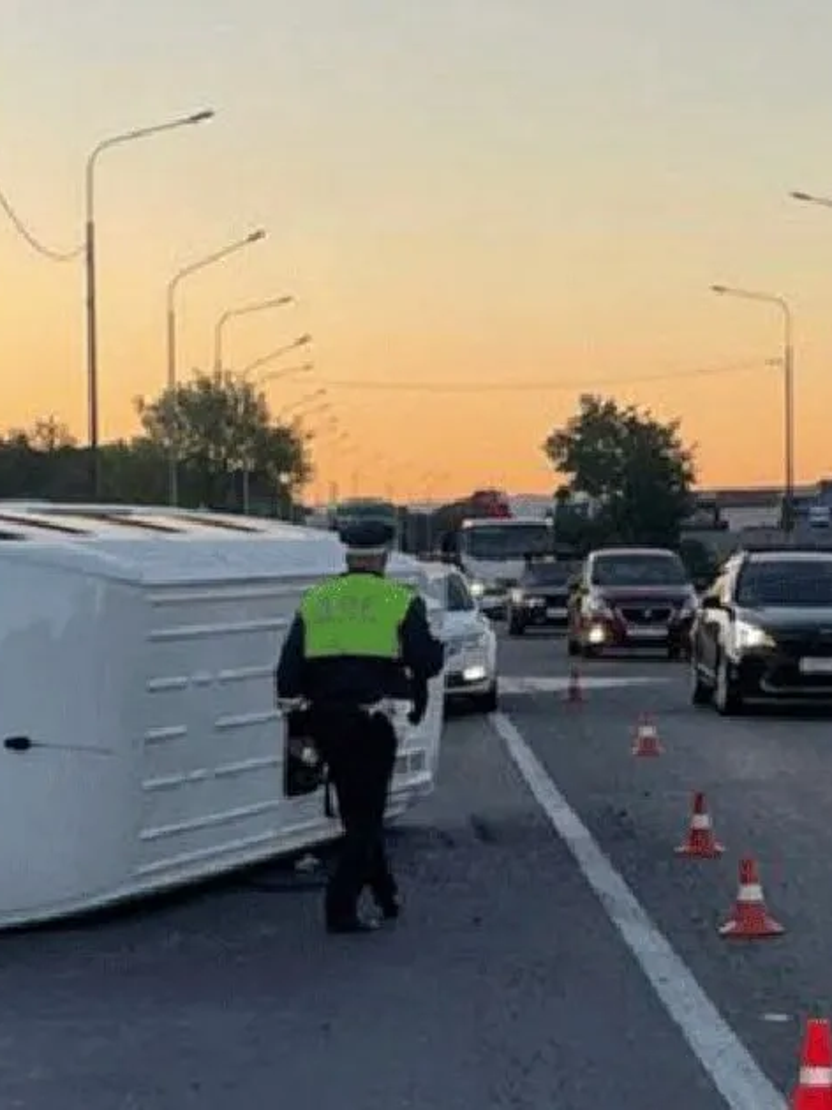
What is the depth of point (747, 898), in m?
10.250
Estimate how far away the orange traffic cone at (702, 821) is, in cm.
1289.1
